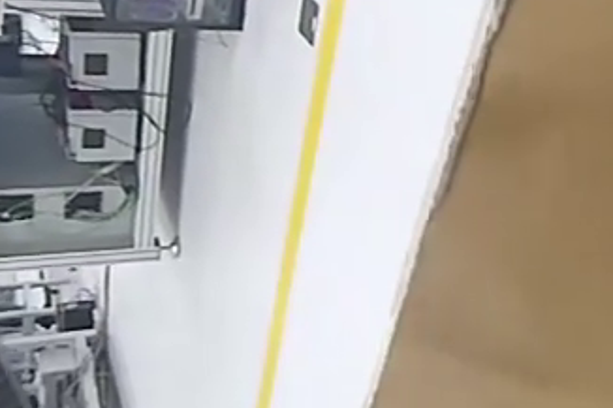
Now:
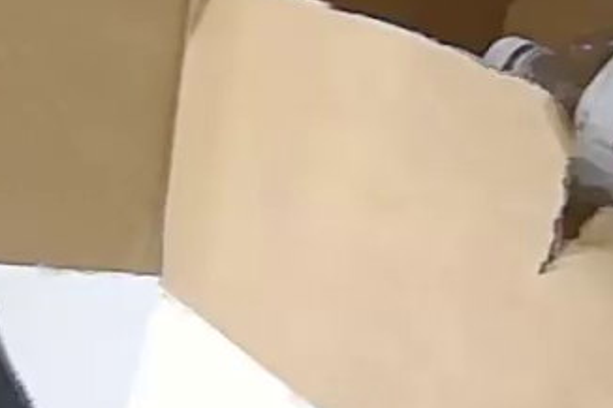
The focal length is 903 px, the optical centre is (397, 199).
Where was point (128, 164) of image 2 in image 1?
out of view
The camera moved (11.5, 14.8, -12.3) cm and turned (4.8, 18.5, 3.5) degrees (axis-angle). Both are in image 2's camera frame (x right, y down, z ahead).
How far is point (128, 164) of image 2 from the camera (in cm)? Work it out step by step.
In image 1: out of view, so can't triangulate
Depth ≈ 32.4 cm
